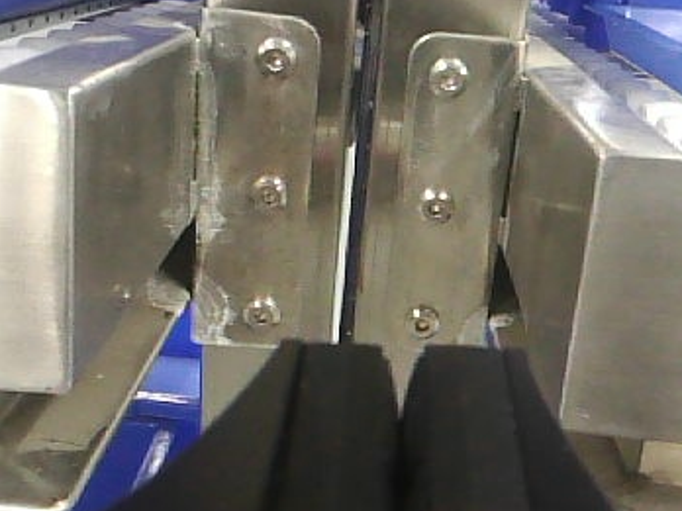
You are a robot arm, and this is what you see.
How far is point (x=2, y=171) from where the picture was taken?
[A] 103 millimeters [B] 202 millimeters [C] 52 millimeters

B

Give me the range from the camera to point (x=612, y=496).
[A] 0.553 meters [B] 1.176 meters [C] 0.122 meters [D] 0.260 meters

D

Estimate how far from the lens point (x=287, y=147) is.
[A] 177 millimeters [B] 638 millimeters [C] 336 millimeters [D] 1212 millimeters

C

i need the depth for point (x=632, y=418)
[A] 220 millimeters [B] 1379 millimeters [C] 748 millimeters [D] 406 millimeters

A

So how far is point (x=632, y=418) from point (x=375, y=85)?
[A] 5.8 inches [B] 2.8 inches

A

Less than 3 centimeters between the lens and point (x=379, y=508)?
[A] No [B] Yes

A

